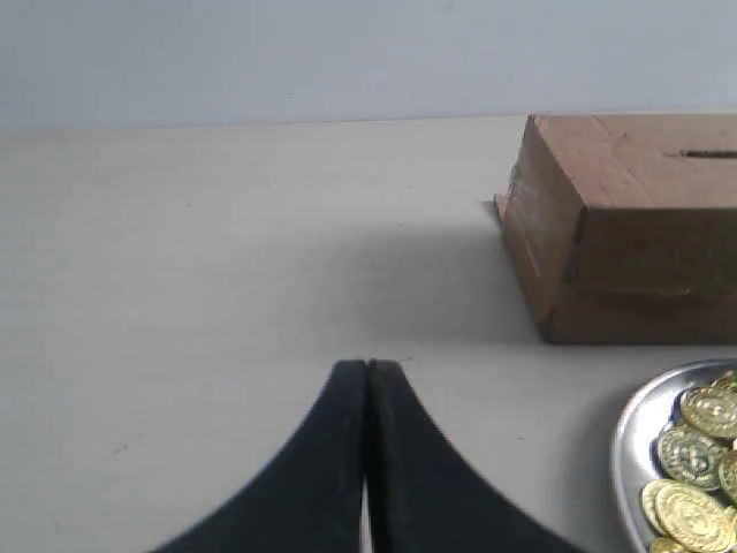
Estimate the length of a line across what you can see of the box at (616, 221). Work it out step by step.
Actual size ≈ 16.4 cm
Opposite edges: (616, 114), (616, 343)
Size in pixels = 343 − 114 = 229 px
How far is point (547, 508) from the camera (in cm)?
28.2
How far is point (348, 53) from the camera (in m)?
0.63
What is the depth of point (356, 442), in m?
0.09
